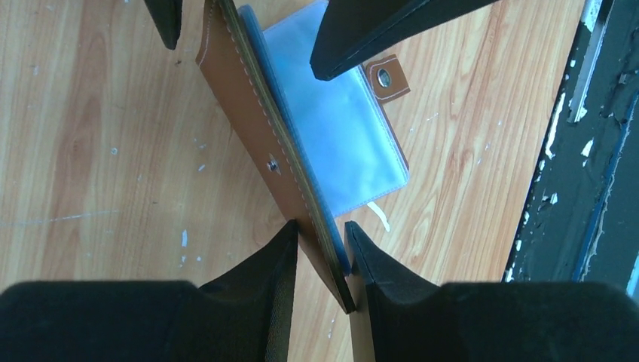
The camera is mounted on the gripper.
### How far ahead of the fingertips is the card holder seen at 313,130, measured along the gripper's pointing direction?
A) 1.1in
B) 1.9in
C) 3.2in
A) 1.1in

### How far laterally do the gripper fingers have to travel to be aligned with the card holder seen at 313,130?
left: 0.2in

